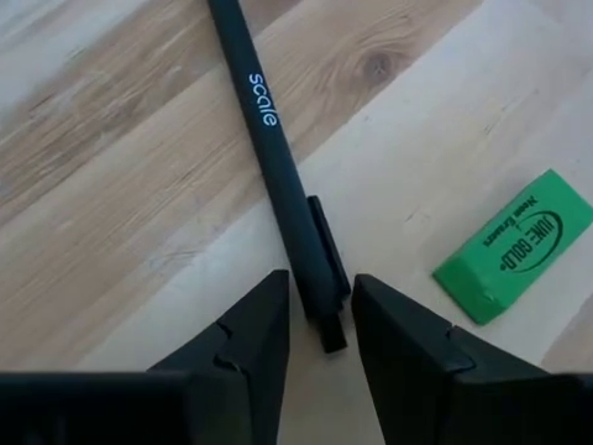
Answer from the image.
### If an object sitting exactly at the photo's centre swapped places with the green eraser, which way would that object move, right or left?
Right.

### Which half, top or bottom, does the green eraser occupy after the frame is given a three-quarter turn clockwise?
Top.

